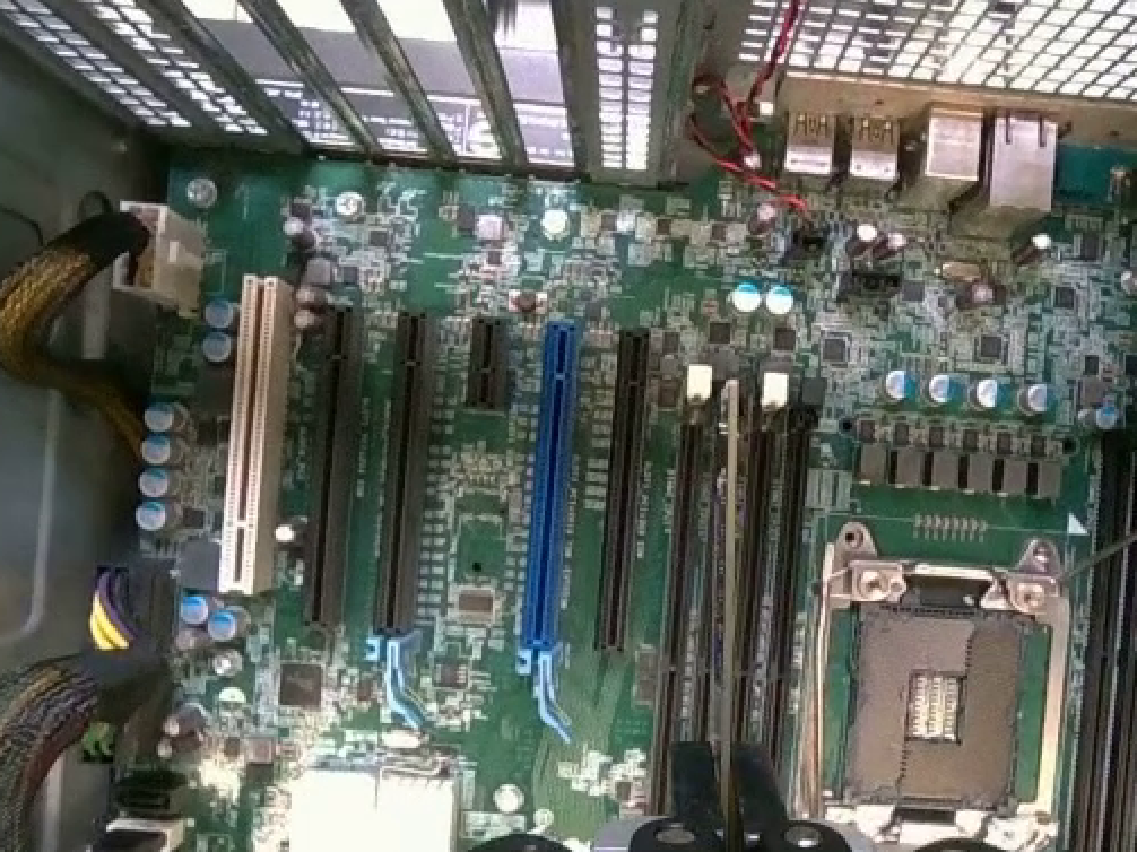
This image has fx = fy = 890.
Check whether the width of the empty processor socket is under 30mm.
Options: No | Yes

No

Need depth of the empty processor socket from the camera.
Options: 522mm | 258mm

258mm

